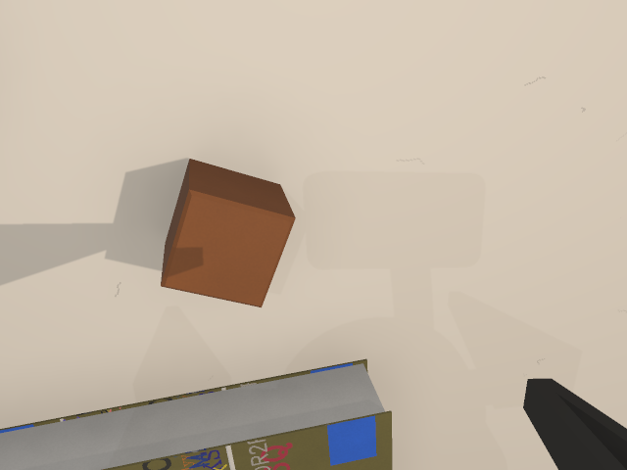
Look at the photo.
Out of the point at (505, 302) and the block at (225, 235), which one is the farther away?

the point at (505, 302)

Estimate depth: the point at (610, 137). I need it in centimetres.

22.6 cm

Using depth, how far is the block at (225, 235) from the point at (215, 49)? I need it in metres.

0.064 m

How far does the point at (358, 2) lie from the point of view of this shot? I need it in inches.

7.1 in

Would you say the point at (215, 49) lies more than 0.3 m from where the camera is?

no

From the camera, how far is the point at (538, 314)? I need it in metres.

0.260 m

